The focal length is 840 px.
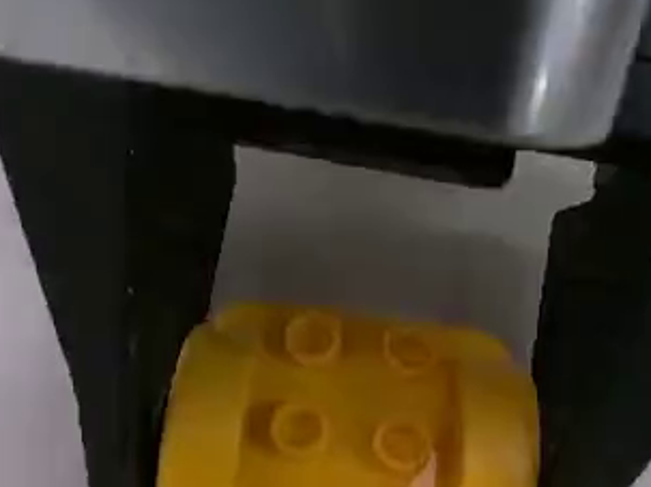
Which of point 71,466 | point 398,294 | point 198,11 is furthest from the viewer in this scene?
point 398,294

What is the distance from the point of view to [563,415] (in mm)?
114

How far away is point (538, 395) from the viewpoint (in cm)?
13.4

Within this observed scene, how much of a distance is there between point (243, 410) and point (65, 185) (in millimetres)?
37

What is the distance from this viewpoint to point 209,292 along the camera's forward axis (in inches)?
6.07

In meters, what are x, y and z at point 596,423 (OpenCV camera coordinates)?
(0.035, 0.023, 0.105)

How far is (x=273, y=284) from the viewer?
0.552 feet

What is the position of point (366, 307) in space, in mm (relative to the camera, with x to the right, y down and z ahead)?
(8, 13, 167)

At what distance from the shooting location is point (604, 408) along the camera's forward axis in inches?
4.08

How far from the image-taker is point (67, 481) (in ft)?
0.469

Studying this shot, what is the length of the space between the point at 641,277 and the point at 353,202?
0.087 metres

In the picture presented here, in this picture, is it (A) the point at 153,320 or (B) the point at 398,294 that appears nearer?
(A) the point at 153,320

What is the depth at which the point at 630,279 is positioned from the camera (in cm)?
10.4

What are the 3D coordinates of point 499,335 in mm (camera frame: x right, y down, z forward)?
(35, 18, 165)

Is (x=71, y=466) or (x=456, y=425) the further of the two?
(x=71, y=466)

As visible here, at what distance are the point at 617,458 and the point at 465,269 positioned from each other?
7.2cm

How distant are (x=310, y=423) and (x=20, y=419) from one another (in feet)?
0.207

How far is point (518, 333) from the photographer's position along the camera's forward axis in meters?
0.166

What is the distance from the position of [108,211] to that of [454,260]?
0.088 metres

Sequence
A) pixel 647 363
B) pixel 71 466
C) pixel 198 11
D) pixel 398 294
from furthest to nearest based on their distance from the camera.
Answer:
pixel 398 294 → pixel 71 466 → pixel 647 363 → pixel 198 11

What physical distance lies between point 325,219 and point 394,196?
0.053 ft

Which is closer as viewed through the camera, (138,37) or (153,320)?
(138,37)

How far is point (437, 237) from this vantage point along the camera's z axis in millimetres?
177
